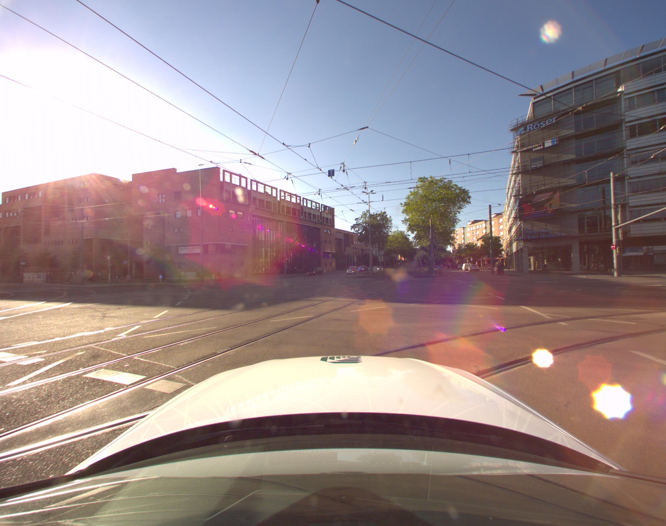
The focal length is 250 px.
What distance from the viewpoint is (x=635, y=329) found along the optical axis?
18.5ft

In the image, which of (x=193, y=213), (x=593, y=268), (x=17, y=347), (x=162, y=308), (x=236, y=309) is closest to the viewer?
(x=17, y=347)

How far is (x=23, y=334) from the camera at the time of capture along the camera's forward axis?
684 cm

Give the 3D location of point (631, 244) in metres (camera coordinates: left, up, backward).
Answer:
(-35.46, 1.97, -30.07)

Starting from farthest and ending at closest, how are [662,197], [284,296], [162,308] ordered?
[662,197], [284,296], [162,308]

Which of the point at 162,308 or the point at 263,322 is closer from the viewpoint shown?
the point at 263,322

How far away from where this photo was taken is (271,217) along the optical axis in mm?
56297

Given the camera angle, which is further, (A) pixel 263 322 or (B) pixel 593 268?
(B) pixel 593 268

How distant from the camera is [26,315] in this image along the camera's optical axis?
10.3 metres

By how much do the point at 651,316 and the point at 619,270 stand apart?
30541 mm

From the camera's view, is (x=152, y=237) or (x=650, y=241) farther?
(x=152, y=237)

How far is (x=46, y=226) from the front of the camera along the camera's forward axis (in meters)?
55.2

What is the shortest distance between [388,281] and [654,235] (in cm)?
3237

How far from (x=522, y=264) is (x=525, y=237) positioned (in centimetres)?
832

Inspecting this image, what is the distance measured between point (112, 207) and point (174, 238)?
708 inches

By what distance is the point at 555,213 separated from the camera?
32935 mm

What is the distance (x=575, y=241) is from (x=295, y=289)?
3713cm

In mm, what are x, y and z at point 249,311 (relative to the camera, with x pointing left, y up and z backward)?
(3382, -1894, -9601)

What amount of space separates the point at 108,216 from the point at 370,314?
65760 millimetres

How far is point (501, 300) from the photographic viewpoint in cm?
1074

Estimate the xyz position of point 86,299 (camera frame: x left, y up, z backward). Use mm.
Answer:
(16659, -2467, -16527)

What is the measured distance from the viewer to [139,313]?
975cm

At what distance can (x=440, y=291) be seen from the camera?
49.4 ft
